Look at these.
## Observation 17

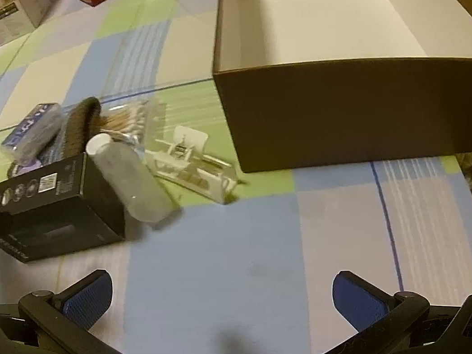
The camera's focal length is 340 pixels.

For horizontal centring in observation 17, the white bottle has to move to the right.
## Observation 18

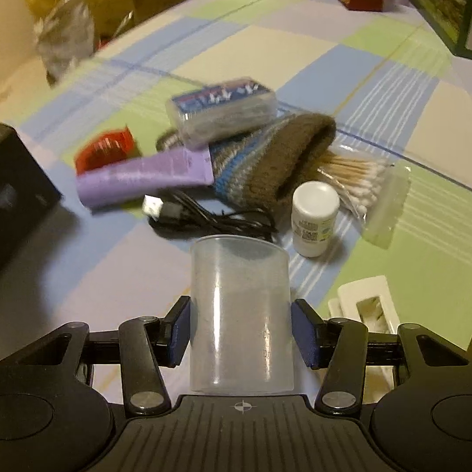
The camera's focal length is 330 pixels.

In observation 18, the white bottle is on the right.
